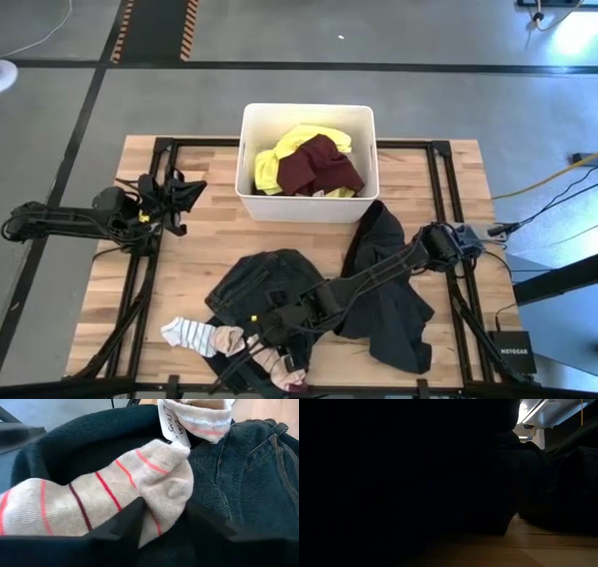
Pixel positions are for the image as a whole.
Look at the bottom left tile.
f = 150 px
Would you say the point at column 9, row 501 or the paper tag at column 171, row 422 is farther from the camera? the paper tag at column 171, row 422
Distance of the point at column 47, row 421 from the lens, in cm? approx. 113.7 centimeters
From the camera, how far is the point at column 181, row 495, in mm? approx. 100 millimeters
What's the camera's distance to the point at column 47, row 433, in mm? approx. 110 millimeters
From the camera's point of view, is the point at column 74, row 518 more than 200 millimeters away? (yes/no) no
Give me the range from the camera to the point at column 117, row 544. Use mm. approx. 52 millimeters
